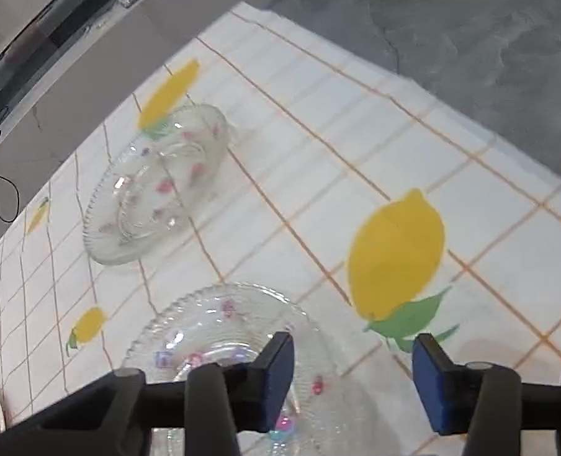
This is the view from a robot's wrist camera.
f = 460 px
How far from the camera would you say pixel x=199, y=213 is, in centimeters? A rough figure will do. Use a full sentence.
The range from the camera to pixel x=199, y=213 is 32cm.

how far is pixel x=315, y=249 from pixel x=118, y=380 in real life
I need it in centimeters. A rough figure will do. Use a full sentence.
In the real scene, pixel x=118, y=380 and pixel x=315, y=249 are separated by 17cm, point to point.

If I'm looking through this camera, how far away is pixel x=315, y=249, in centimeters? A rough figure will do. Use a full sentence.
From where the picture was taken, pixel x=315, y=249 is about 25cm away.

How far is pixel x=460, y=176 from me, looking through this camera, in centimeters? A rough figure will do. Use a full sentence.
The distance from the camera to pixel x=460, y=176 is 22cm.

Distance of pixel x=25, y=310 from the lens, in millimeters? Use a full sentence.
The z-distance from the camera to pixel x=25, y=310 is 395mm.

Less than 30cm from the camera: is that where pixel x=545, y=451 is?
yes

